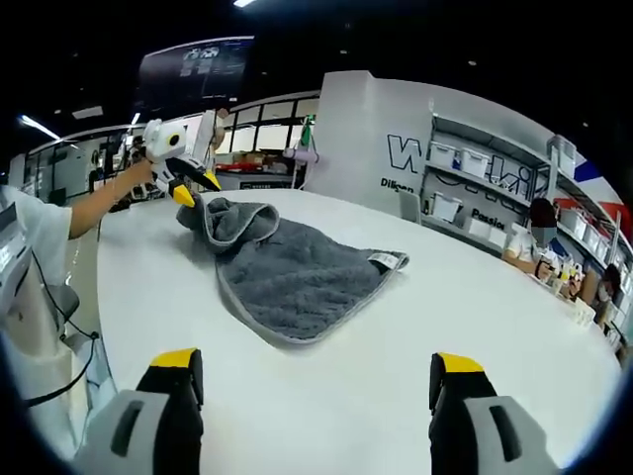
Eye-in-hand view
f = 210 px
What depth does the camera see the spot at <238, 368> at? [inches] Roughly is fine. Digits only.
6
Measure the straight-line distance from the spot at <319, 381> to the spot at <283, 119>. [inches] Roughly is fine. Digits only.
180
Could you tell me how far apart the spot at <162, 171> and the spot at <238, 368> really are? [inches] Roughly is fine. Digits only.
14
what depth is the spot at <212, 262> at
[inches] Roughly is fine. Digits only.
12
